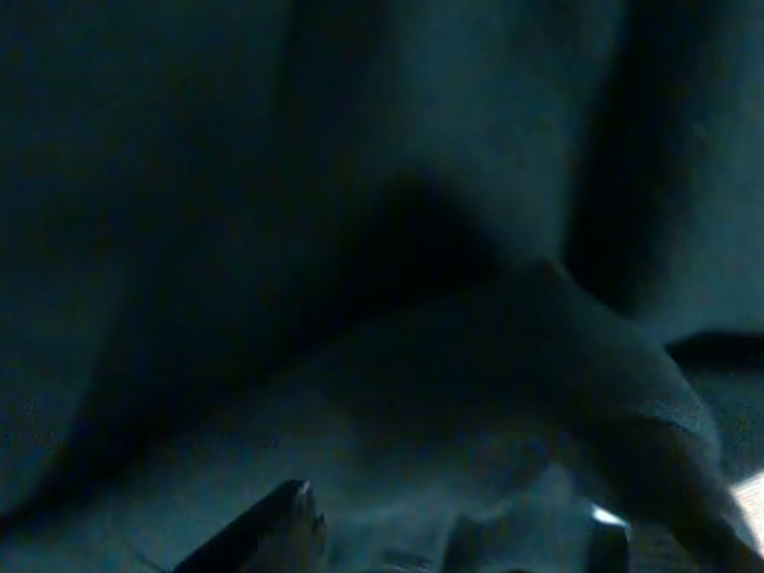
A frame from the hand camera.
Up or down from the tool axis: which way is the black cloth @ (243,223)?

up

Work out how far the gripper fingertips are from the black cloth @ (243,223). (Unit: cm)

8.1

